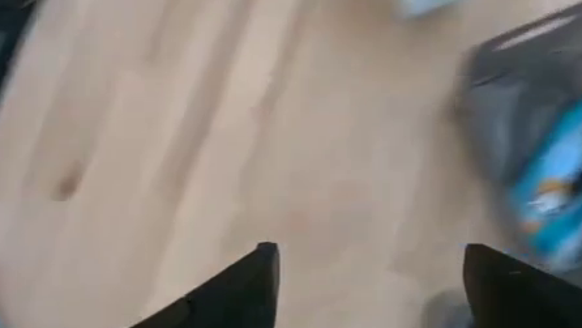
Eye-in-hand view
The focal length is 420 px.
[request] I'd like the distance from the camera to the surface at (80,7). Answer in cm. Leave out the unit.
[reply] 40.5
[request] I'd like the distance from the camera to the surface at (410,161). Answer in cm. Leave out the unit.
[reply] 36.0
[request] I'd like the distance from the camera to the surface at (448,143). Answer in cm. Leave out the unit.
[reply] 35.9
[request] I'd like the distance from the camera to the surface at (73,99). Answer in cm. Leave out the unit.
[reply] 39.5
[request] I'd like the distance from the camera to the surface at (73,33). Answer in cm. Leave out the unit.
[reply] 40.2
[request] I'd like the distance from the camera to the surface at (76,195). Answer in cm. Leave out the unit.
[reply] 38.5
